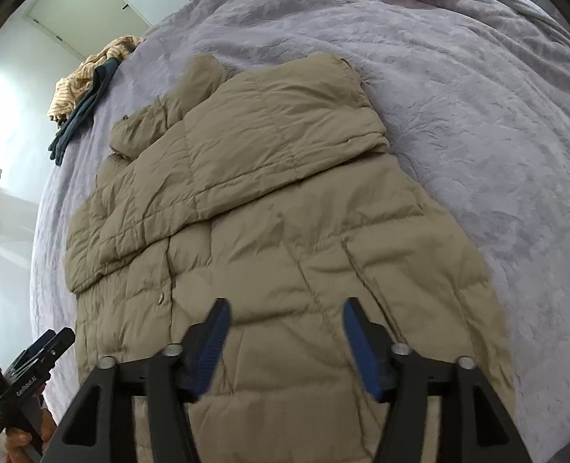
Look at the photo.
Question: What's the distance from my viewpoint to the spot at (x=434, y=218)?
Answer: 0.16 metres.

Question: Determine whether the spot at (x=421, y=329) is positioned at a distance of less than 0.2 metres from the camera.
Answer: Yes.

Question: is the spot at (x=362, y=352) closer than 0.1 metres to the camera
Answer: Yes.

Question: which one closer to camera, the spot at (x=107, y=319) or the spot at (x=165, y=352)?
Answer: The spot at (x=165, y=352).

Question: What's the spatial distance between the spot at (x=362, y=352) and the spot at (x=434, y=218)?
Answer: 0.13 metres.

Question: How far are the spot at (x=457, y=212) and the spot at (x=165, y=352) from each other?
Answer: 0.23 metres.

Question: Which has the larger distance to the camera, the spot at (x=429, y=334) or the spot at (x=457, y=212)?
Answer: The spot at (x=457, y=212).

